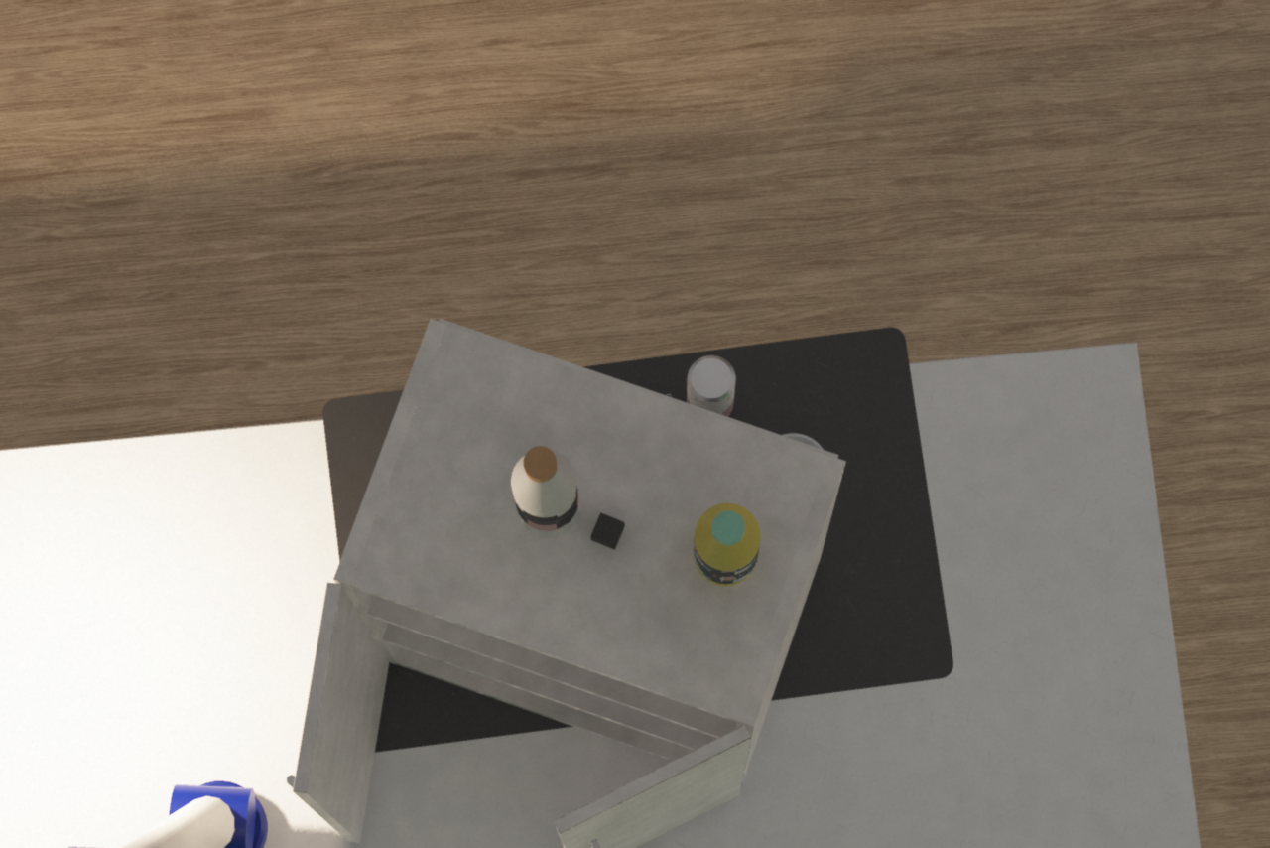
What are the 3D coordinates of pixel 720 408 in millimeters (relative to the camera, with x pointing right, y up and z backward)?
(95, 17, -3900)

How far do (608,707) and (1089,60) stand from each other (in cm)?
141.5

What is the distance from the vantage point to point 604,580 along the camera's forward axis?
3.357m

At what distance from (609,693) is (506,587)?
0.227 meters

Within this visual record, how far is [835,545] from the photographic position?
3.957 meters

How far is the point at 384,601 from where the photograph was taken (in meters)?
3.547

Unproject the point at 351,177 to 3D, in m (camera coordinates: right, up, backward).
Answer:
(-0.377, 0.328, -4.683)

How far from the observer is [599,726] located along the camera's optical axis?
3902 millimetres

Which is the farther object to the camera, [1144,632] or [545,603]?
[1144,632]

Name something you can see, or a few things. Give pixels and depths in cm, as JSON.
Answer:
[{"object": "bottle", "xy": [726, 544], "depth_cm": 321.1}]

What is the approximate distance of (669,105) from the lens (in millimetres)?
4699

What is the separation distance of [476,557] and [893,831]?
0.760 metres

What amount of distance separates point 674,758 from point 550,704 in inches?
5.90

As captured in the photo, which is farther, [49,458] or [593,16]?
[593,16]

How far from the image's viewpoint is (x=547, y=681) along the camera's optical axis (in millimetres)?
3721

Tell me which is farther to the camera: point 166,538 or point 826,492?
point 166,538

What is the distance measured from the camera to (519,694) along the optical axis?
12.828 feet

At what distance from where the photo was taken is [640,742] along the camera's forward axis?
3.898 meters
